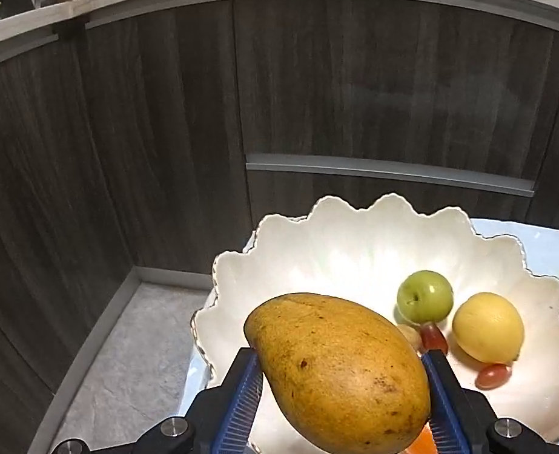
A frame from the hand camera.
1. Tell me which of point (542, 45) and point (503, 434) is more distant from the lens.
Point (542, 45)
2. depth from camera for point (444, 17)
495 mm
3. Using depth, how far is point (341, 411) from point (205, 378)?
214 mm
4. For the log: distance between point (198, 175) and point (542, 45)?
722 mm
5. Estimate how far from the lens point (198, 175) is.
797 mm
